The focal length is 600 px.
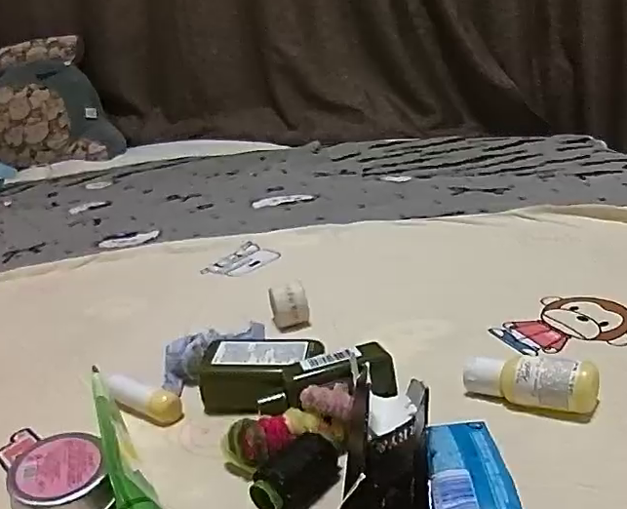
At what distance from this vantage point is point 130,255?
2.342ft

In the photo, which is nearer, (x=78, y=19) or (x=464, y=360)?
(x=464, y=360)

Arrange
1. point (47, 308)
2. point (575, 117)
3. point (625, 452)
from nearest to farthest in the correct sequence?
point (625, 452) < point (47, 308) < point (575, 117)

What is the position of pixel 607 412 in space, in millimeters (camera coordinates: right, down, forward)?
(172, 91, 313)

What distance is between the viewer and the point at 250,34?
5.457ft

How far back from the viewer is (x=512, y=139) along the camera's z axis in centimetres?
132.2

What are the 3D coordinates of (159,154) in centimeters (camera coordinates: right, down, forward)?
(-43.2, -28.4, 162.2)

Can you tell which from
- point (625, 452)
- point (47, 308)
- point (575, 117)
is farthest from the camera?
point (575, 117)

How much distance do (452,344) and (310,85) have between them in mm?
1329

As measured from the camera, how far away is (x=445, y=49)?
157.3cm

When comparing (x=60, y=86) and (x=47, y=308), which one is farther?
(x=60, y=86)

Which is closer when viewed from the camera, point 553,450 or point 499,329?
point 553,450

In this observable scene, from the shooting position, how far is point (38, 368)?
1.559 ft

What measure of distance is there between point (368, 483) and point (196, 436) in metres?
0.152

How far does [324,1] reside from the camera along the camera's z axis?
158.7cm

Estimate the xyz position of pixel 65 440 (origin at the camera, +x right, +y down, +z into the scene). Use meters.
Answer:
(-0.147, 0.099, 0.314)

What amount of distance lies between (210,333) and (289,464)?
5.99 inches

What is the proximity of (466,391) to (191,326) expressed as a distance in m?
0.251

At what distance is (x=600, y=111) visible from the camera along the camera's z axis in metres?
1.601

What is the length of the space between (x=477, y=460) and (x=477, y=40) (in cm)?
145.8

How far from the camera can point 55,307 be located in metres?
0.606

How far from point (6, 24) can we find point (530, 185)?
1830 millimetres

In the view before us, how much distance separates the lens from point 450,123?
5.353 ft
